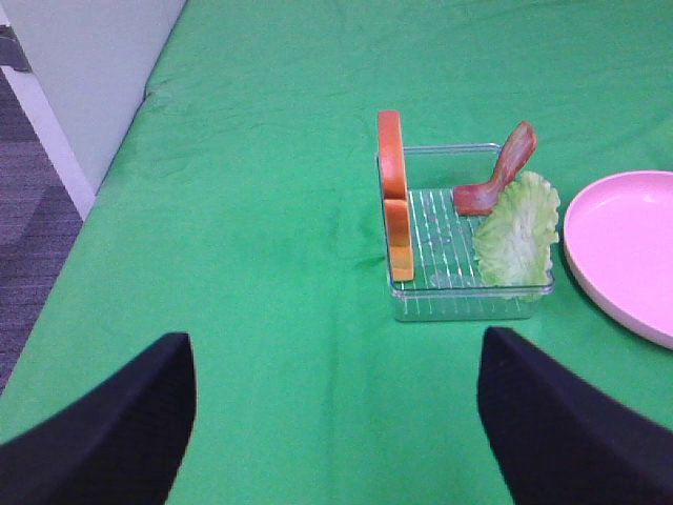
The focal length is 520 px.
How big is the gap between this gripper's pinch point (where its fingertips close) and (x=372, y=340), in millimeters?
333

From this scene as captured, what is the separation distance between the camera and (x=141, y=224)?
55.5cm

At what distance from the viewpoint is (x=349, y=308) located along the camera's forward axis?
0.469 meters

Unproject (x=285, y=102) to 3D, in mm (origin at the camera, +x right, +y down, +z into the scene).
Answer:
(-67, -174, 710)

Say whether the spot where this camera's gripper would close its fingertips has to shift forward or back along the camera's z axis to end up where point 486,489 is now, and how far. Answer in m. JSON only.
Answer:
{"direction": "forward", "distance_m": 0.241}

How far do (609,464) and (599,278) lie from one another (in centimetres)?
45.0

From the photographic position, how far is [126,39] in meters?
0.675

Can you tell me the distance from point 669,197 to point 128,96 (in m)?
0.641

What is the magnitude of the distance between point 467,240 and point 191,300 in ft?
0.899

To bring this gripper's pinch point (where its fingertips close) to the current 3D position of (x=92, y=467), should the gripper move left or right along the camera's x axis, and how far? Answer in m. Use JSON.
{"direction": "left", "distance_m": 0.033}

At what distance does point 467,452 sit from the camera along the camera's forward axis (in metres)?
0.379

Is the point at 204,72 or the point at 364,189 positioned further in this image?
the point at 204,72

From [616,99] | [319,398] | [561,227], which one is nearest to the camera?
[319,398]

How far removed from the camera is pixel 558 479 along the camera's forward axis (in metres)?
0.085

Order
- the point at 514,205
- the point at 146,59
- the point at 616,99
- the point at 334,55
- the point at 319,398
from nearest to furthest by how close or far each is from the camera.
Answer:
1. the point at 319,398
2. the point at 514,205
3. the point at 616,99
4. the point at 146,59
5. the point at 334,55

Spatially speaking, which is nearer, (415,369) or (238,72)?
(415,369)

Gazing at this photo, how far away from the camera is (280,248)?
0.522 m

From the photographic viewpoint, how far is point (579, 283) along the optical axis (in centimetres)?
46.9

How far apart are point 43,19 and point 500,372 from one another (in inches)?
21.47

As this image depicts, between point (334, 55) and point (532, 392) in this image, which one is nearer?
point (532, 392)

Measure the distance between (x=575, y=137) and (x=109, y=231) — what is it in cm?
54.5

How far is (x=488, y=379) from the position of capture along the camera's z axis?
0.115 meters

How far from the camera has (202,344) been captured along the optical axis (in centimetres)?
45.0

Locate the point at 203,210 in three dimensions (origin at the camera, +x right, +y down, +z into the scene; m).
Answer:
(-0.142, -0.020, 0.565)

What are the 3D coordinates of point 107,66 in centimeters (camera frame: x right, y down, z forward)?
(-27.1, -19.5, 62.7)

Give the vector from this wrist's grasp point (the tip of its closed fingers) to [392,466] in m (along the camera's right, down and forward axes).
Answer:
(0.042, 0.138, 0.254)

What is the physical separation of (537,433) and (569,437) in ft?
0.039
